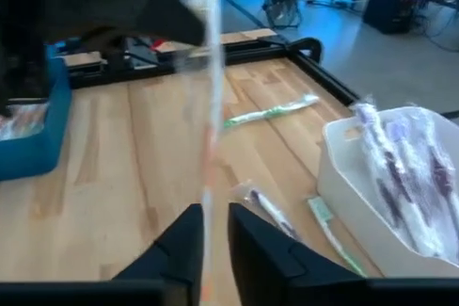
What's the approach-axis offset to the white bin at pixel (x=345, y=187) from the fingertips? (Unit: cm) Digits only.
18.4
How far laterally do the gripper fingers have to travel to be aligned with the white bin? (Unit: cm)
14.4 right
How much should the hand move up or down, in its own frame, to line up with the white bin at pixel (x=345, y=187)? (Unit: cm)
7.1 down
